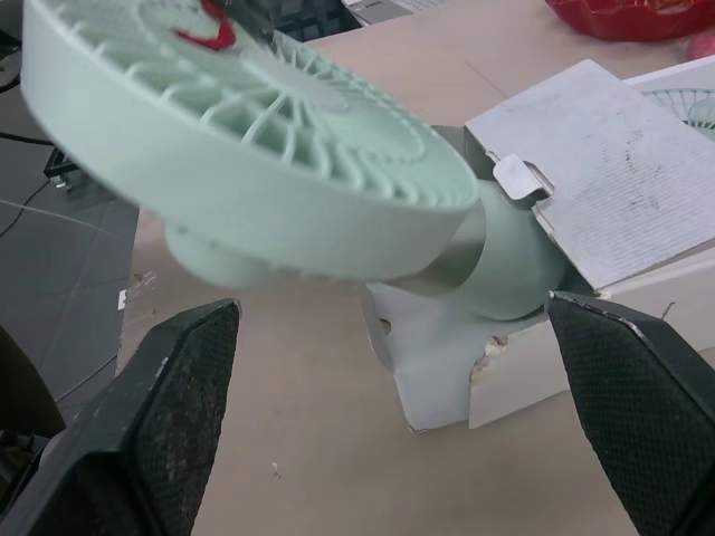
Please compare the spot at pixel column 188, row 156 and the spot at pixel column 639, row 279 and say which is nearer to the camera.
The spot at pixel column 188, row 156.
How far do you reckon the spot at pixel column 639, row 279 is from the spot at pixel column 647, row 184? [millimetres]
44 mm.
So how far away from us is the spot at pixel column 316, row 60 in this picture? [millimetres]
163 mm.
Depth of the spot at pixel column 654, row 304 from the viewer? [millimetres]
173 mm.
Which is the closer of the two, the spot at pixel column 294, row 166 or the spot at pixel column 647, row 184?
The spot at pixel column 294, row 166.
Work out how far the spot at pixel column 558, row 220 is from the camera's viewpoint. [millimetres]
185 mm.
